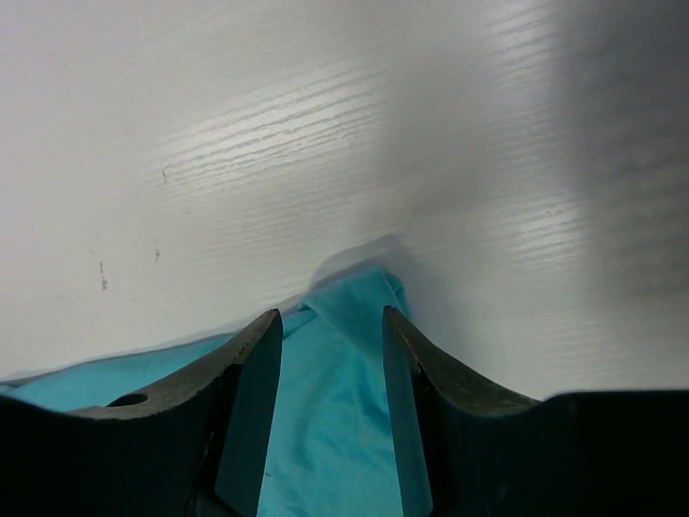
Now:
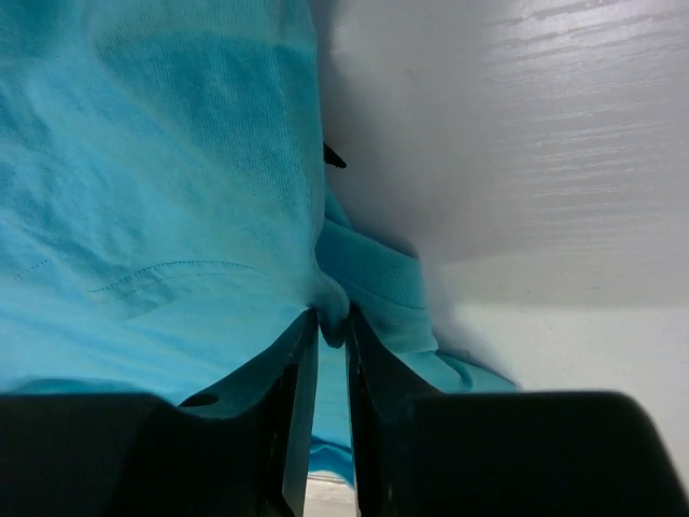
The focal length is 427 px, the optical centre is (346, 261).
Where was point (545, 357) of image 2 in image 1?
out of view
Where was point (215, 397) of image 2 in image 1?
on the gripper
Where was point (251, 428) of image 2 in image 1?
on the gripper
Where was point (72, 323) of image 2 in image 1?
out of view
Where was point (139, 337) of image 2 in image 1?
out of view
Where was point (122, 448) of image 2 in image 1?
on the gripper
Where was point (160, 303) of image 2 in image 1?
out of view
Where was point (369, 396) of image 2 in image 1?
on the gripper
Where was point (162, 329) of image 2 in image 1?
out of view
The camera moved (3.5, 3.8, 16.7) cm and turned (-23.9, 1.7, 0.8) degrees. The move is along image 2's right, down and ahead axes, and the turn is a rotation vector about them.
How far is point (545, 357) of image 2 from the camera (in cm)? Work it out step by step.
Same point in image 1: out of view, so can't triangulate
Estimated depth ~ 17.5 cm
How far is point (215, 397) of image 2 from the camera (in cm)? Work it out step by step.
Same point in image 1: it moves with the camera, so can't triangulate
Estimated depth ~ 7.4 cm
